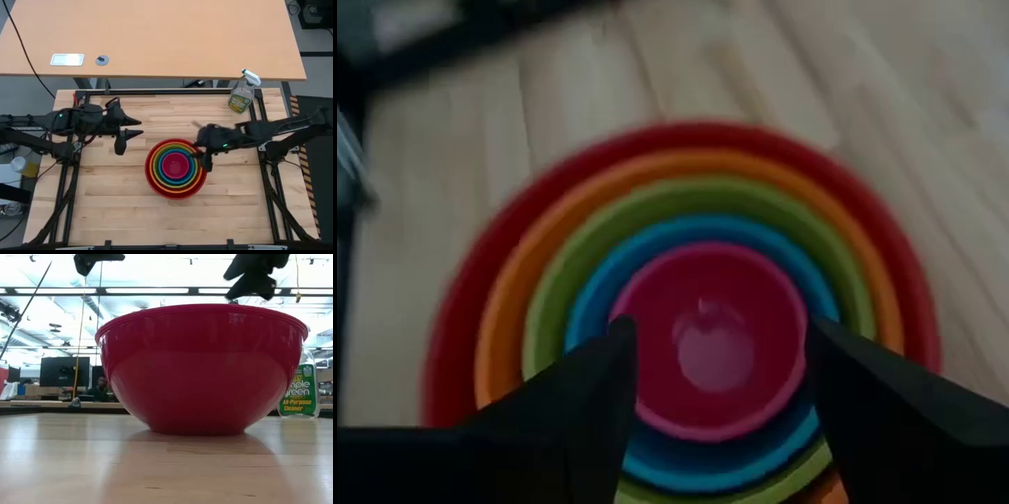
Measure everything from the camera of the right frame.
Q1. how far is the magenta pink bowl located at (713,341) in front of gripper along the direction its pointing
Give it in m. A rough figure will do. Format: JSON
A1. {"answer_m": 0.15}

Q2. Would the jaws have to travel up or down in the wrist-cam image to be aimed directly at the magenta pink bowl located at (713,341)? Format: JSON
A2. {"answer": "down"}

